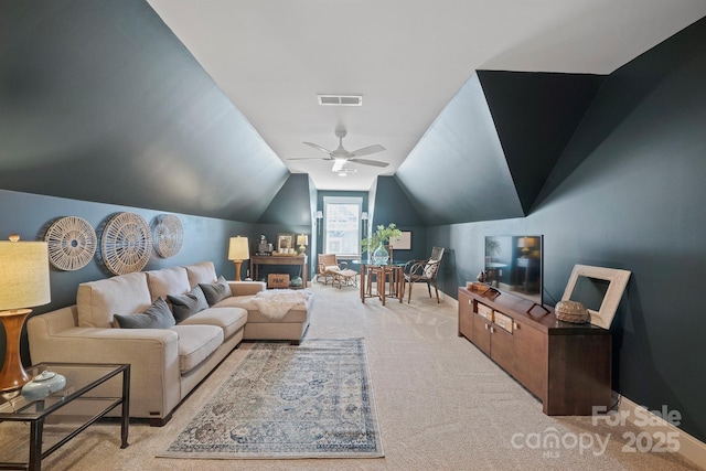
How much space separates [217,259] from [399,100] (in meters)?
4.13

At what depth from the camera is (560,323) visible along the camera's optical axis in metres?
2.41

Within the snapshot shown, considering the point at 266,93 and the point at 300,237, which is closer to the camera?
the point at 266,93

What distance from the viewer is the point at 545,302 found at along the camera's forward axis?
3.25 metres

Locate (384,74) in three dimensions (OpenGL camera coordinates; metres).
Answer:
(0.28, 1.46, -2.74)

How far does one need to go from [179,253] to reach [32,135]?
2.39m

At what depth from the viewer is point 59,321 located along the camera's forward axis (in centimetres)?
220

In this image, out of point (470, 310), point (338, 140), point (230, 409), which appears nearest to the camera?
point (230, 409)

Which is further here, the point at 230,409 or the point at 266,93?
the point at 266,93

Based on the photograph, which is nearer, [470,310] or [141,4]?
[141,4]

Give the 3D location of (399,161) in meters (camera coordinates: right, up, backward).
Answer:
(0.90, 1.42, -5.80)

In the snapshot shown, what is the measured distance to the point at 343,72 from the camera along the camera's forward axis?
8.87ft

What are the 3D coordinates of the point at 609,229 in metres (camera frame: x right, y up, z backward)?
(2.11, 0.05, -2.48)

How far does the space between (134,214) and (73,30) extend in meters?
1.92

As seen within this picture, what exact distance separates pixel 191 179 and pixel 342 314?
302 cm

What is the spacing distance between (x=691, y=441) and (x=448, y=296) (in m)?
4.39

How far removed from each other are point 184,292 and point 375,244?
3958 millimetres

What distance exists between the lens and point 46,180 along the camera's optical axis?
89.1 inches

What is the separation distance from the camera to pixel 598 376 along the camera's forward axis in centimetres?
232

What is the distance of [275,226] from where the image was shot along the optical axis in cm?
779

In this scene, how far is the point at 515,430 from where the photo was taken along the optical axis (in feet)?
6.97

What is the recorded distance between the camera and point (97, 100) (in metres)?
2.12

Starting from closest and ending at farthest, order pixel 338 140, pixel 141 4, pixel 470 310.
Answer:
pixel 141 4 → pixel 470 310 → pixel 338 140
